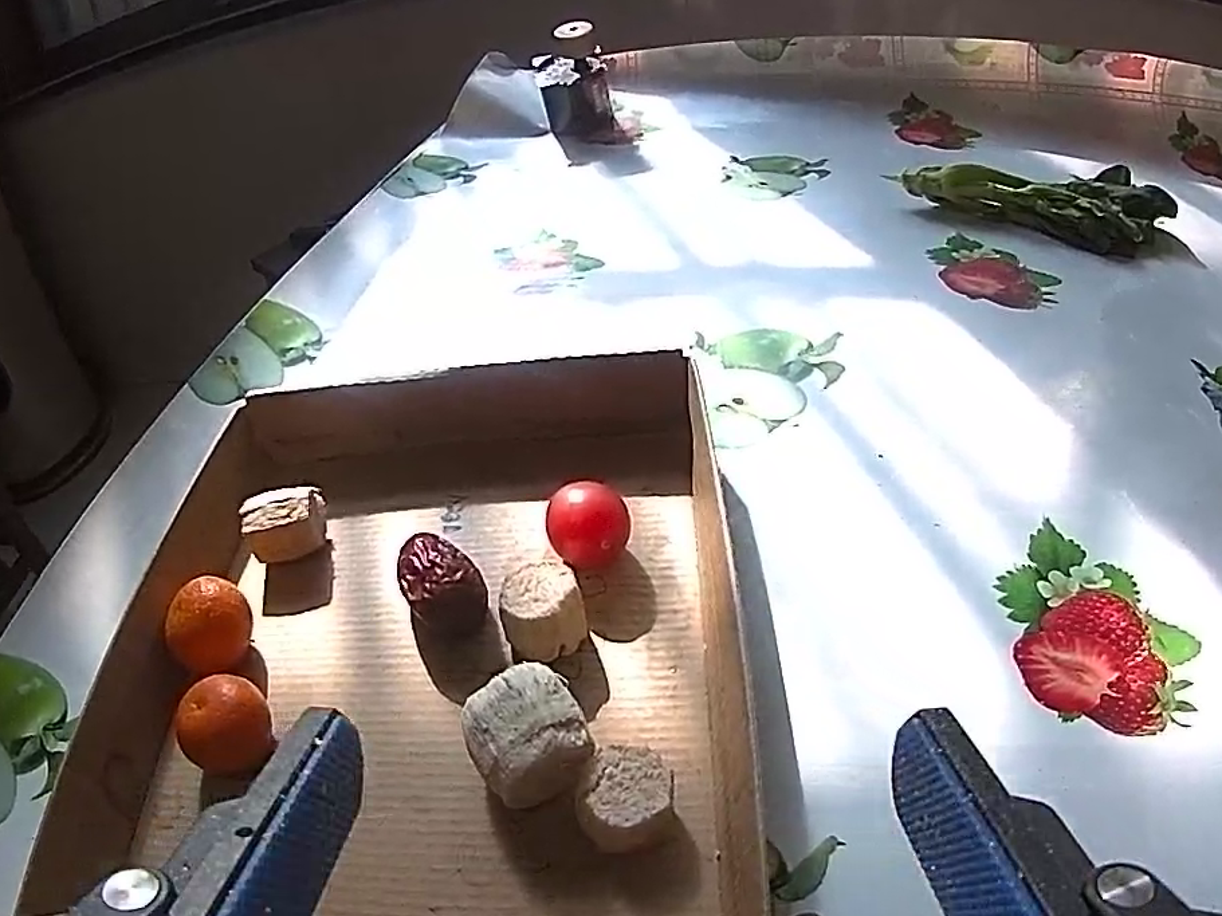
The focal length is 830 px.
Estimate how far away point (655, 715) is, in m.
0.248
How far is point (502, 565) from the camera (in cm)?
29.9
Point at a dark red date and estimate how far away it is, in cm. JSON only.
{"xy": [443, 582], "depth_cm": 26.2}
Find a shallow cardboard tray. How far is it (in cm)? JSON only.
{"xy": [714, 562], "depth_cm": 26.3}
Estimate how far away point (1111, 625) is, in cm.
25.1
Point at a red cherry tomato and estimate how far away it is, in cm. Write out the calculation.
Position in the image: (588, 522)
Edges: (588, 480), (588, 574)
Span in pixels = 574 − 480 = 94 px
Actual span ≈ 3.2 cm
Distance = focal length × actual span / span in pixels = 830 × 3.2 / 94 = 28.3 cm
